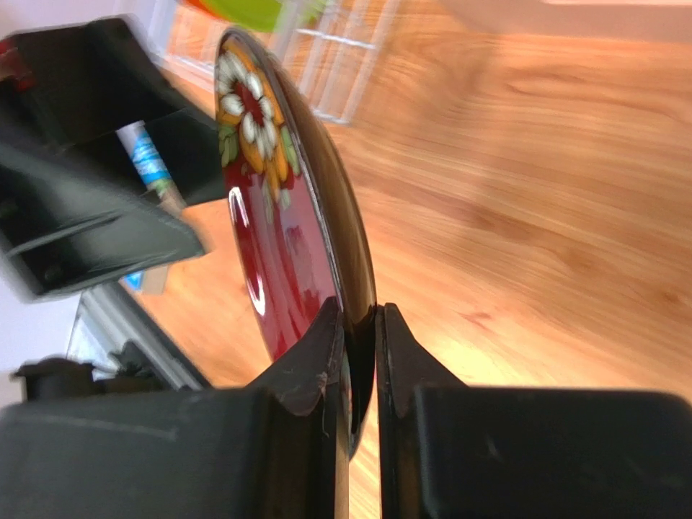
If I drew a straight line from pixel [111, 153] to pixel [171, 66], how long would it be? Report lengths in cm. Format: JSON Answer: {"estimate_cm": 48.8}
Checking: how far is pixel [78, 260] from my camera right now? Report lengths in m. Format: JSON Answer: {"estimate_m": 0.196}
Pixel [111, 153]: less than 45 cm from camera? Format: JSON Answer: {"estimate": true}
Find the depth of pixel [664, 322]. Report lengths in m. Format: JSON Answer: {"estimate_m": 0.233}
